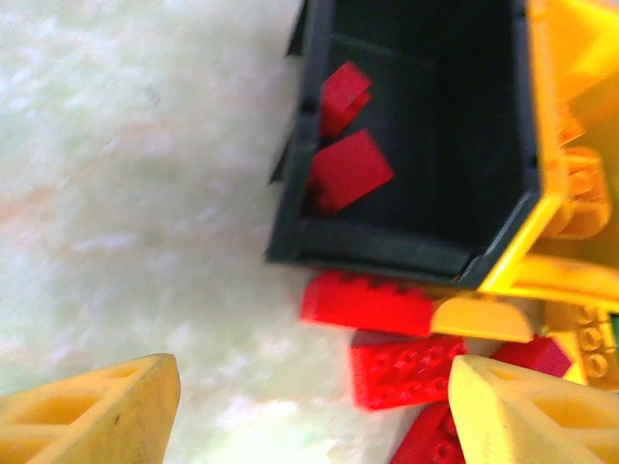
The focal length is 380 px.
Could you estimate how far the matte black bin near (387, 253) is from the fingertips of the gripper (cm)? Leave out the unit. Answer: 10.8
